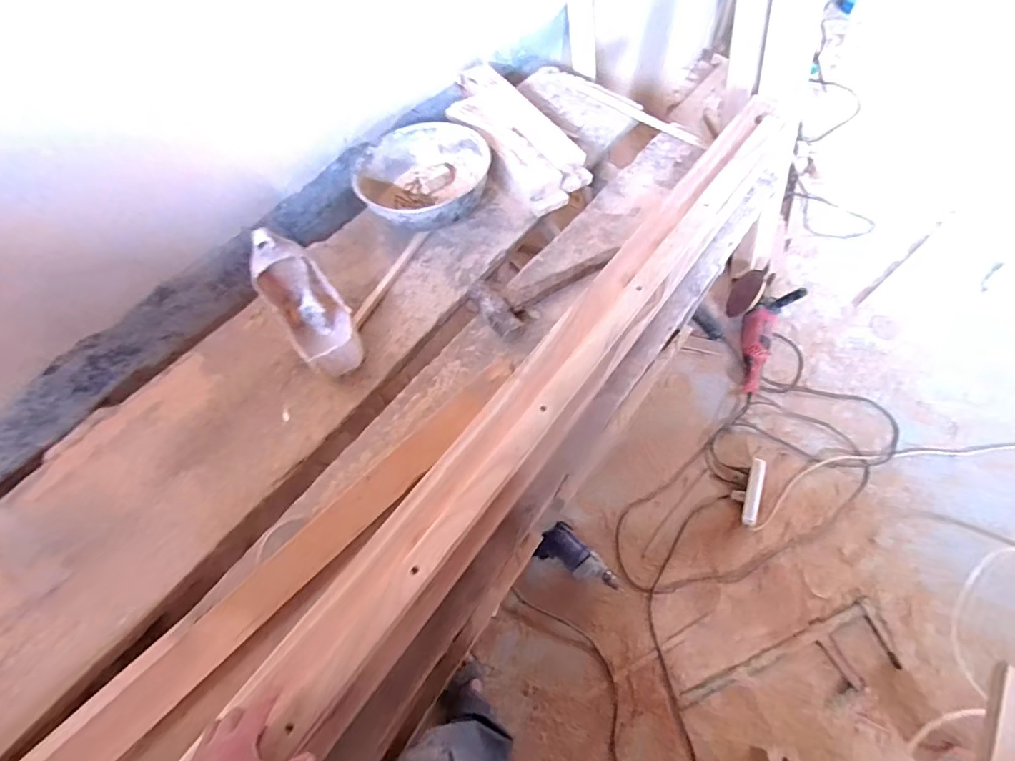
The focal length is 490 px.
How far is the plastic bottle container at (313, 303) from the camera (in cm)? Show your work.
Edges: (256, 229), (352, 371)
True size ≈ 27.8 cm
Size in pixels = √((352 − 256)² + (371 − 229)²) = 171 px
Depth = focal length × true size / size in pixels = 490 × 27.8 / 171 = 79.7 cm
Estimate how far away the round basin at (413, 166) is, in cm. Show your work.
Edges: (352, 176), (487, 176)
True size ≈ 28.3 cm
Size in pixels = 487 − 352 = 135 px
Depth = focal length × true size / size in pixels = 490 × 28.3 / 135 = 102.7 cm
